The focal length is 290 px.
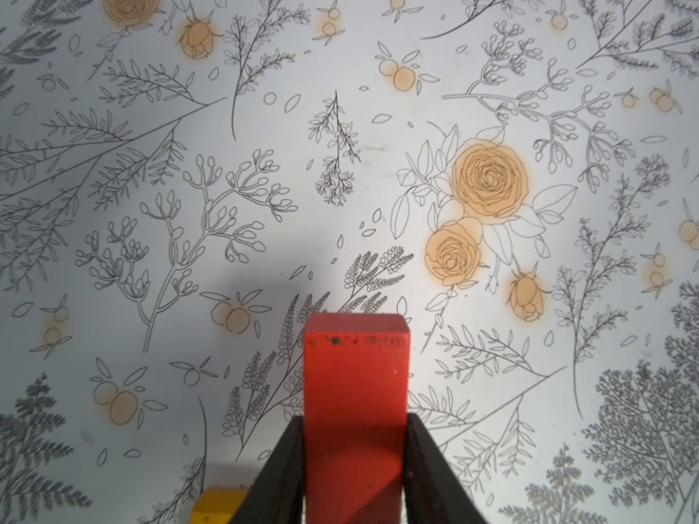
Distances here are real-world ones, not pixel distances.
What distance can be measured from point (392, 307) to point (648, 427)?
0.422ft

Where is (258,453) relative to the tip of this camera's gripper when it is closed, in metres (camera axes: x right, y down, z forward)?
(-0.039, 0.027, 0.032)

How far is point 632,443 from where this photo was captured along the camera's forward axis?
0.134 m

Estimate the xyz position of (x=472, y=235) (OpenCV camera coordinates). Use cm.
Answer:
(6.0, -1.2, 14.4)

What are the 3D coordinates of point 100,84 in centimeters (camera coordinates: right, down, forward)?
(-12.3, -8.2, 14.6)

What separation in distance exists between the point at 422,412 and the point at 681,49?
23.4 cm

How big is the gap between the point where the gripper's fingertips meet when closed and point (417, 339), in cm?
5.4

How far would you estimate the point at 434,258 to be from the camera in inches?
5.58

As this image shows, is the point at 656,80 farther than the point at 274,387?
Yes

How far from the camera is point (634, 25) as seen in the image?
0.538 feet

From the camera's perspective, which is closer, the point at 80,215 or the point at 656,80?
the point at 80,215

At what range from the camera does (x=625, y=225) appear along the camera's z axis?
0.148 m

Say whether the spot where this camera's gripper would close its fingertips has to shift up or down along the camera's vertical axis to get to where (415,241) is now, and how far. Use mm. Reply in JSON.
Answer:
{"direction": "up", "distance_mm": 59}

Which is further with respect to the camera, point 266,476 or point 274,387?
point 274,387

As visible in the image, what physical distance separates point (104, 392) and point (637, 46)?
31.5 centimetres

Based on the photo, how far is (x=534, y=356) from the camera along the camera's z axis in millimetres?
138

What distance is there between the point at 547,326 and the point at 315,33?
18.1 centimetres

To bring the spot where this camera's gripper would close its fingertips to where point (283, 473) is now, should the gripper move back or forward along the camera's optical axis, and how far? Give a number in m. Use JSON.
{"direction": "back", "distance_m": 0.026}

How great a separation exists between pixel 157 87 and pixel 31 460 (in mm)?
164

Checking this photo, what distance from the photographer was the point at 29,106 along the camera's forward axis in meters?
0.143

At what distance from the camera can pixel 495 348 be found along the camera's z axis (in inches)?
5.40

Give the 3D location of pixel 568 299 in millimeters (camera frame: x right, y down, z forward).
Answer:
(105, 17, 142)

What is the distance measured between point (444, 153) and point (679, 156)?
127 mm

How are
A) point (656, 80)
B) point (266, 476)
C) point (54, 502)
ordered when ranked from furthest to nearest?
point (656, 80)
point (54, 502)
point (266, 476)

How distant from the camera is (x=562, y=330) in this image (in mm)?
140

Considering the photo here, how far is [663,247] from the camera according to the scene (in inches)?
5.80

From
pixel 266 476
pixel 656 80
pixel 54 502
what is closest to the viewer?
pixel 266 476
